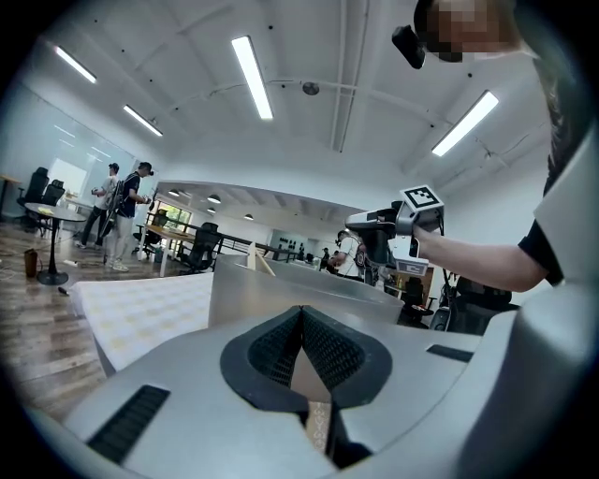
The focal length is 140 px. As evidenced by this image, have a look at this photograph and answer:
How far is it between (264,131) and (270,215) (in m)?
3.006

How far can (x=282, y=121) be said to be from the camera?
2680 millimetres

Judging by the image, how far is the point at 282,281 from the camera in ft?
0.674

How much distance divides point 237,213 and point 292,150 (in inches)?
140.08

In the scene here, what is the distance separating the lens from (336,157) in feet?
9.913

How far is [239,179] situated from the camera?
3200 mm

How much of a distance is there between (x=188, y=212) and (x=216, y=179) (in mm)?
3930

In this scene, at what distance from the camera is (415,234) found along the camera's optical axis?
0.668 feet

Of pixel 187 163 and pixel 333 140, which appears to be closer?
pixel 333 140

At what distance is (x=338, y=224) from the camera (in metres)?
5.217

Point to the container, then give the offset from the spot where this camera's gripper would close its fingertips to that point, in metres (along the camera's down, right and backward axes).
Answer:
(261, 293), offset (0.030, -0.067, -0.098)

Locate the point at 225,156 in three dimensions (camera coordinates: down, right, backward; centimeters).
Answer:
(-226.1, -204.2, -329.5)

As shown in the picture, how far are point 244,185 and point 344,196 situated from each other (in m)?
2.341

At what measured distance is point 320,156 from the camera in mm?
3055

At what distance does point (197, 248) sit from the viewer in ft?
7.085

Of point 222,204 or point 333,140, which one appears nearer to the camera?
point 333,140

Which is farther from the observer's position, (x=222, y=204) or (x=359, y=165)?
(x=222, y=204)

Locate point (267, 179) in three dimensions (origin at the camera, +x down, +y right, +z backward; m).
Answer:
(-1.412, -0.766, -3.132)
